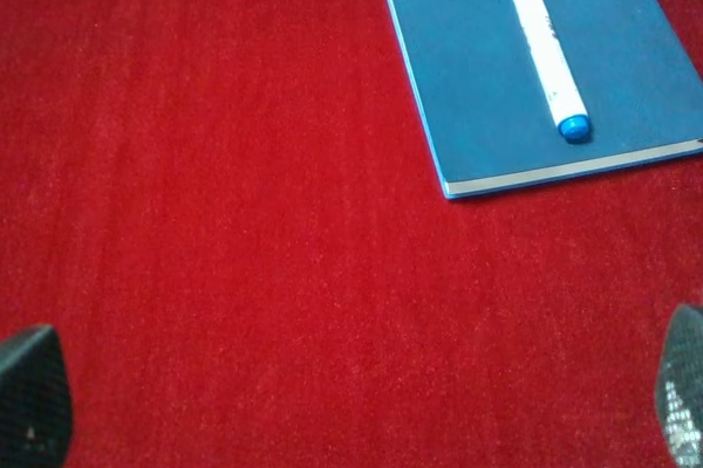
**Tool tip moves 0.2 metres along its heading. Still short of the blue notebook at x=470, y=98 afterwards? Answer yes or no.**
yes

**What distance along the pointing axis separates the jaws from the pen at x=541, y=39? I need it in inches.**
11.7 inches

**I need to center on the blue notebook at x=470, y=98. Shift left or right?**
right

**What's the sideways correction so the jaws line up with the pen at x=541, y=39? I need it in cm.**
right 11.4 centimetres

